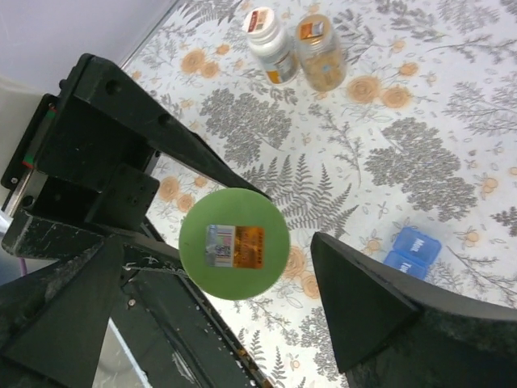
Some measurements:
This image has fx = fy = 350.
Operator: left or right to line up w/ the blue pill box at (415, 246)?
Robot: right
Operator: How much further along its pointing direction must the tool tip go to reach the level of the blue pill box at (415, 246)? I need it in inches. A rough figure will do.
Robot: 4
Operator: Give me the range from the camera to the round green bottle cap. I need it in inches. A rough figure will do.
Robot: 6
